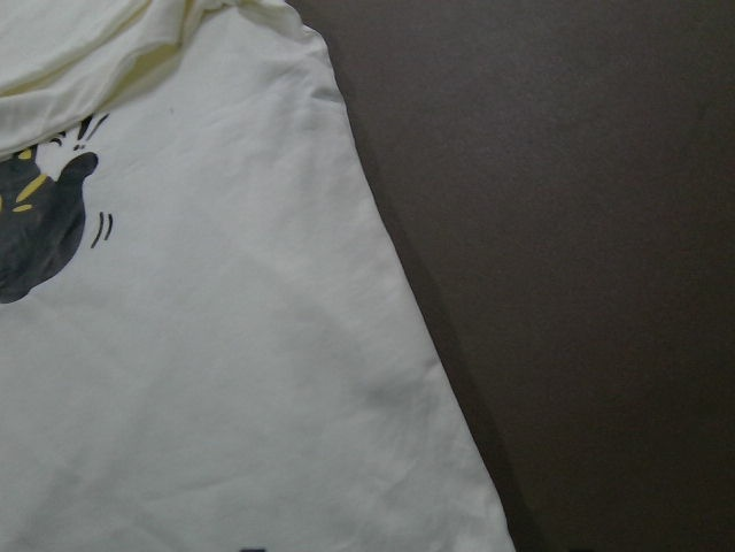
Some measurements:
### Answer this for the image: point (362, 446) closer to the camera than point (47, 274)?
yes

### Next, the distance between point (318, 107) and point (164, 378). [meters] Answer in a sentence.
That's roughly 0.156 m.

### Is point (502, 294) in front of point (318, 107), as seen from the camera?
yes

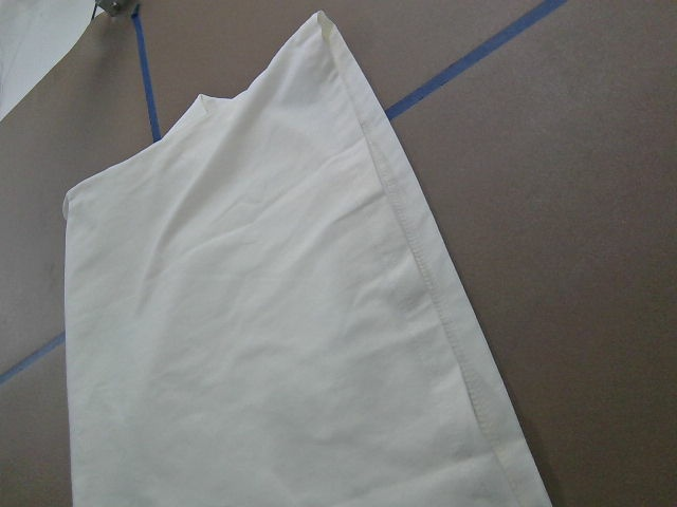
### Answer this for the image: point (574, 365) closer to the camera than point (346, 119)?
yes

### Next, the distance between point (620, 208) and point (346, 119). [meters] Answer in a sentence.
That's roughly 0.193 m.

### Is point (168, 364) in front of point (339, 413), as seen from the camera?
no

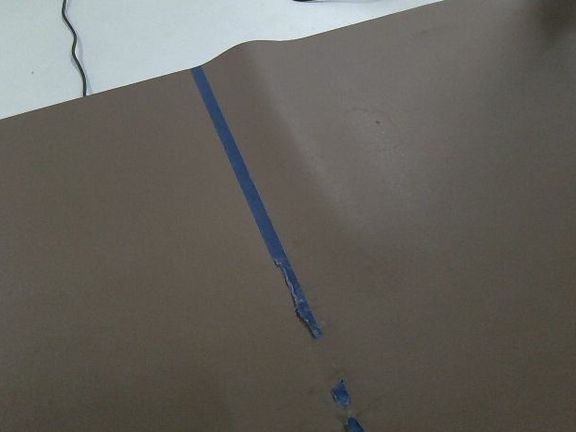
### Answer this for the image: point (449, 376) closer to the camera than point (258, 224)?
yes

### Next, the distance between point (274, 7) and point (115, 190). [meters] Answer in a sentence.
That's roughly 0.393 m.

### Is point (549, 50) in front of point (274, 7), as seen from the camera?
yes

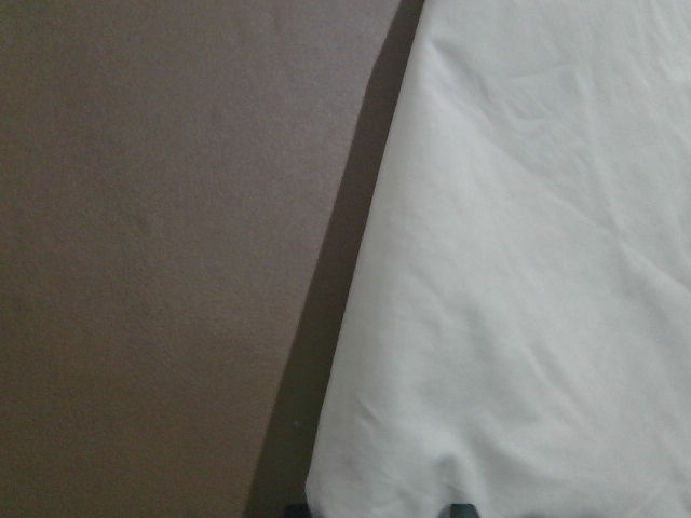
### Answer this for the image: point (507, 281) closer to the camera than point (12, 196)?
no

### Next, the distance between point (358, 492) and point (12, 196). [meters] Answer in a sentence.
That's roughly 0.125 m.

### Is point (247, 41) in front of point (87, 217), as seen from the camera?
no

